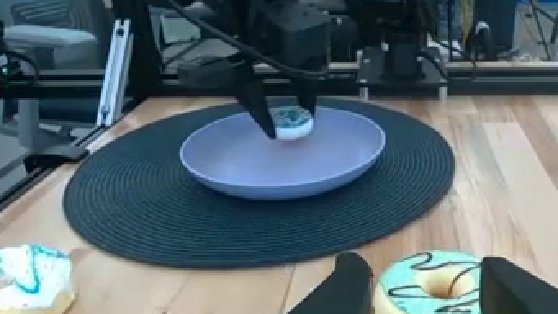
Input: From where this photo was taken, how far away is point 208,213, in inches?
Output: It's 18.2 in away.
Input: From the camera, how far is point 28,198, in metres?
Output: Estimated at 0.531 m.
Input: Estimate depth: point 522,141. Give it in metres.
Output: About 0.546 m.
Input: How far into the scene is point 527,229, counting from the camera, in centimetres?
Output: 39.4 cm, roughly.
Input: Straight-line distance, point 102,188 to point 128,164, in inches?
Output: I get 2.0 in.
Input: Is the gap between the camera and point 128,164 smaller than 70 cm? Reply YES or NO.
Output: YES.
